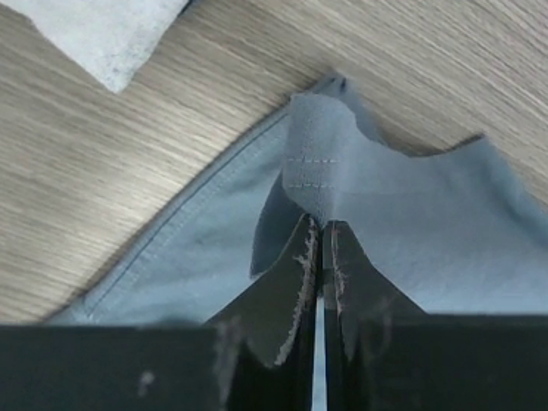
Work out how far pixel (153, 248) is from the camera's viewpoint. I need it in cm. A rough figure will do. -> Roughly 27 centimetres from the viewpoint.
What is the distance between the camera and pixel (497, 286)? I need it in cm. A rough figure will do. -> Approximately 31 centimetres.
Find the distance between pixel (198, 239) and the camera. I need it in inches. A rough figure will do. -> It's about 11 inches away.
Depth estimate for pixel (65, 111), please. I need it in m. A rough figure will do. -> About 0.24 metres.
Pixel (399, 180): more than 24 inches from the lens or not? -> nope
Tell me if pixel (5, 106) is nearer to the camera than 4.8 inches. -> nope
